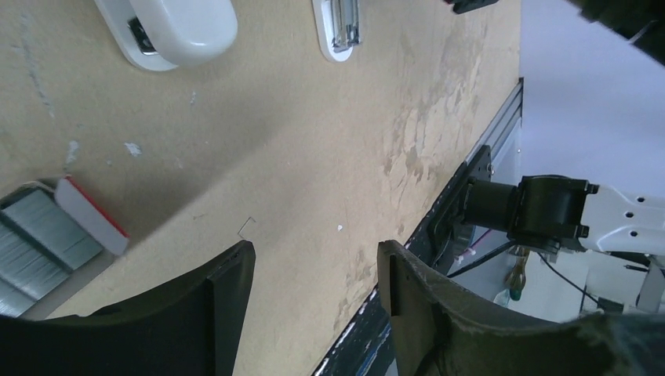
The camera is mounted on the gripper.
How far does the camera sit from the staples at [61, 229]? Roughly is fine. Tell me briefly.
Close to 13 cm.
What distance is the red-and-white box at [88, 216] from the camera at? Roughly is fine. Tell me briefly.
It's roughly 13 cm from the lens.
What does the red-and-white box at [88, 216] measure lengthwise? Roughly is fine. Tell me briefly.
4 cm, roughly.
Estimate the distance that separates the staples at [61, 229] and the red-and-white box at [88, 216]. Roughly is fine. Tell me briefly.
My estimate is 1 cm.
